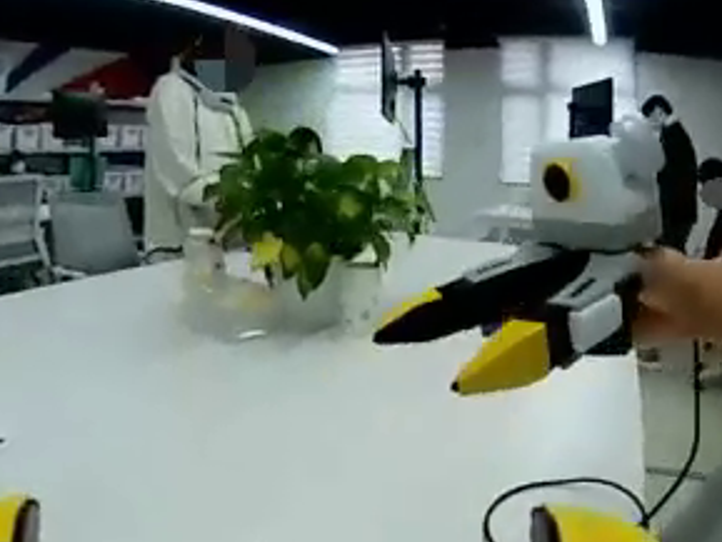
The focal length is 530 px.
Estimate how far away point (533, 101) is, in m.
5.045
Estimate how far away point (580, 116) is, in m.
2.731
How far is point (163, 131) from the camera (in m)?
1.653
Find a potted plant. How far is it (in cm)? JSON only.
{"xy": [311, 211], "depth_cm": 82.3}
